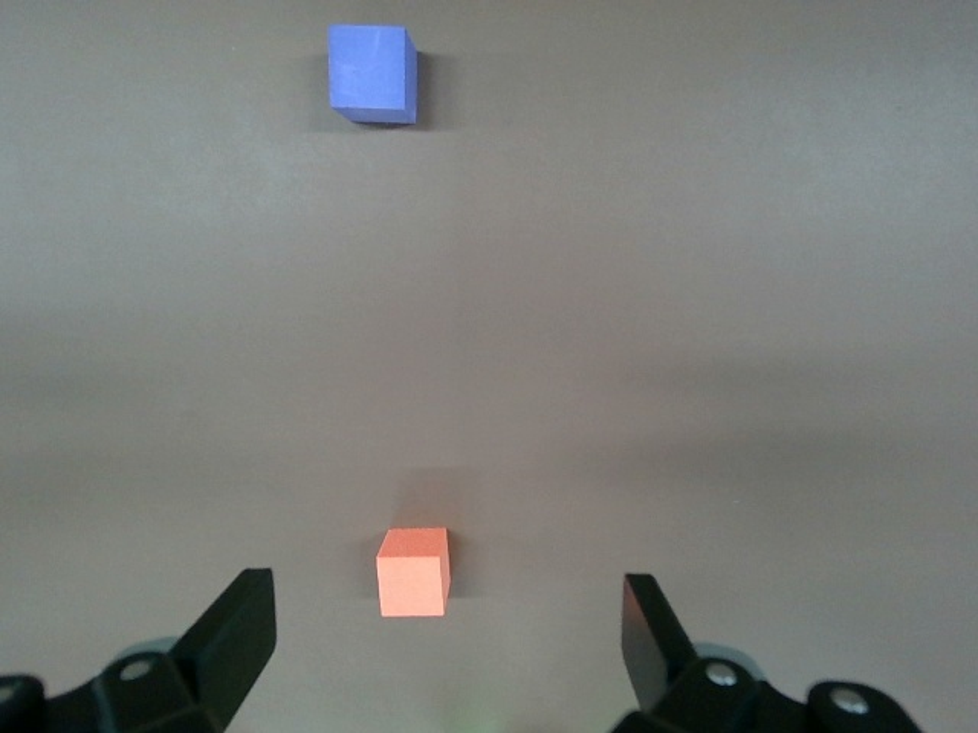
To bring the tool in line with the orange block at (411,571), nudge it left.
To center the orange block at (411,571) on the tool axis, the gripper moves 6.1 cm to the left and 17.3 cm down.
